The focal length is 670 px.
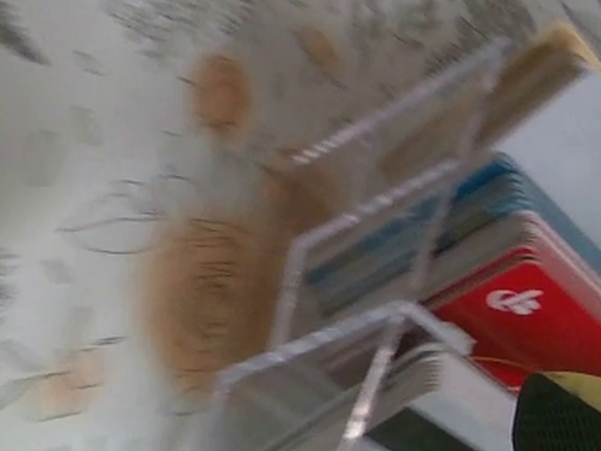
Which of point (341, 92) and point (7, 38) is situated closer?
point (7, 38)

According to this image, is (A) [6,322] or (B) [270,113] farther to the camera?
(B) [270,113]

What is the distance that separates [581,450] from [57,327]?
0.098m

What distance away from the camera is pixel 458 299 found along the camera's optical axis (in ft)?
0.476

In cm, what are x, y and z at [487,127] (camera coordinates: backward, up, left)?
(-15.3, 2.2, -4.1)

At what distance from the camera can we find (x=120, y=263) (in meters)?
0.151

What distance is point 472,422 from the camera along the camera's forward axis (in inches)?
5.79

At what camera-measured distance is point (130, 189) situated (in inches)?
6.09

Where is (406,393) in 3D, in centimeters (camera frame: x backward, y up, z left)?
(-14.1, -3.3, -2.0)

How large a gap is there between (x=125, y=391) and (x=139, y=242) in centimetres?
3.3

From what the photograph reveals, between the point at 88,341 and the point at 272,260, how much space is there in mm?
57

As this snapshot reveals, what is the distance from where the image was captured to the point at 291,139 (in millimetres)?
195

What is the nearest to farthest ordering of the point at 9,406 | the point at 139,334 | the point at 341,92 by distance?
the point at 9,406 → the point at 139,334 → the point at 341,92

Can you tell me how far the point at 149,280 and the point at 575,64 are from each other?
105mm

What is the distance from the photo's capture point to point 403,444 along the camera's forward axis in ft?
0.482

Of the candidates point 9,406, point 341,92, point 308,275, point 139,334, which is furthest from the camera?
point 341,92

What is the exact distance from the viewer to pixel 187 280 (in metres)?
0.163

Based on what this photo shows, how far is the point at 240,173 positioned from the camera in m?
0.180

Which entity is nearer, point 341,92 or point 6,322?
point 6,322

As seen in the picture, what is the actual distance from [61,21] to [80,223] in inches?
1.86

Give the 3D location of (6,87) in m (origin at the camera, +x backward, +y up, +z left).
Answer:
(-0.136, 0.029, 0.063)

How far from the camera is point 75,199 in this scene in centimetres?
14.4

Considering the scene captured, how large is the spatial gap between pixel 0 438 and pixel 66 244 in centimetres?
4.0
